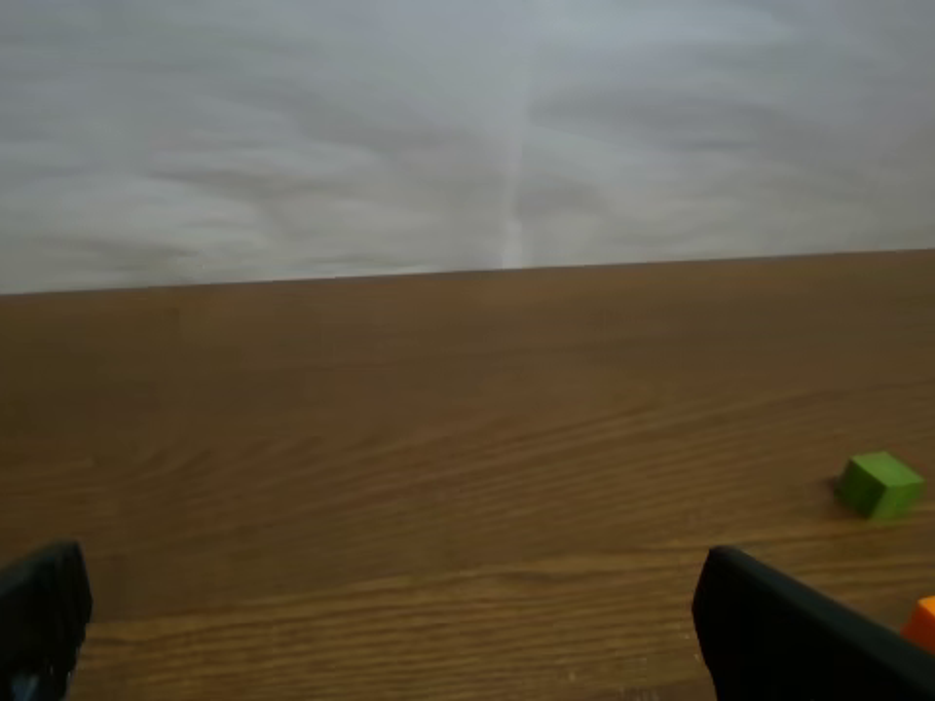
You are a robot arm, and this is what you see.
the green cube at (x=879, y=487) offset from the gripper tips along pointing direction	22 centimetres
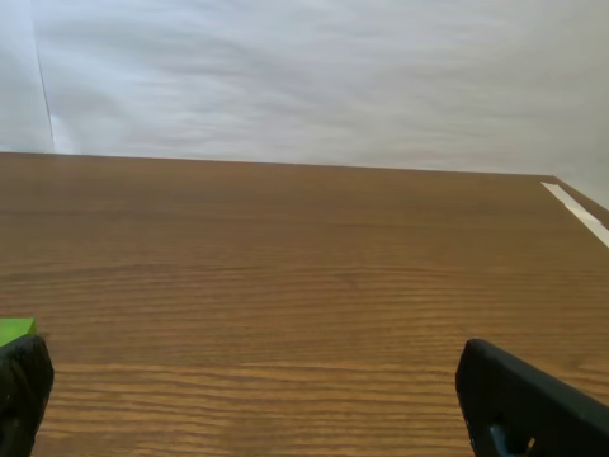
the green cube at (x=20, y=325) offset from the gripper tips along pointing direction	13 centimetres
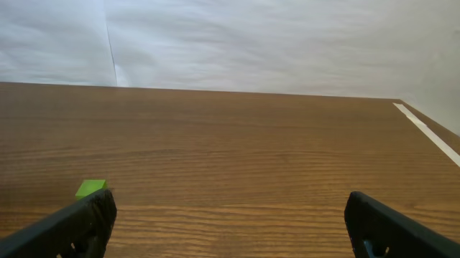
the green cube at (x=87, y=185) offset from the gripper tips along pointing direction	12 centimetres
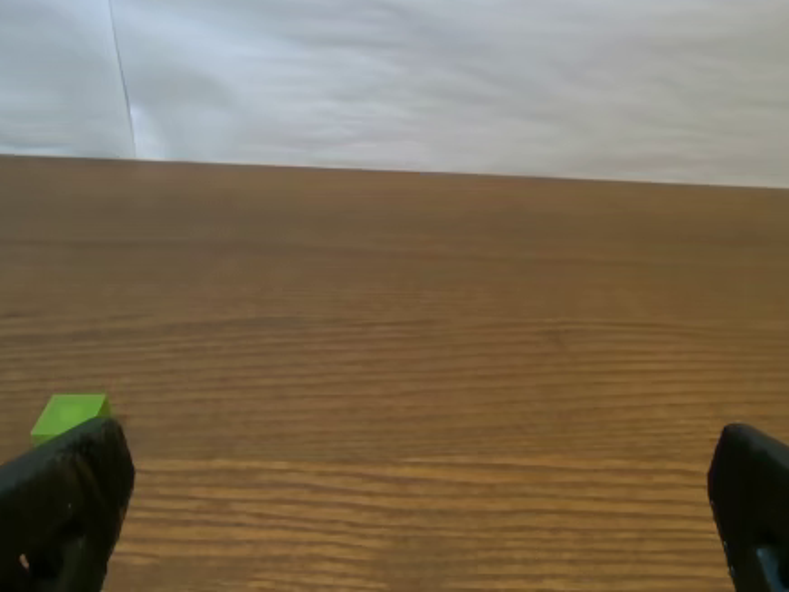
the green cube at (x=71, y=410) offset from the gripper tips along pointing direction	12 centimetres
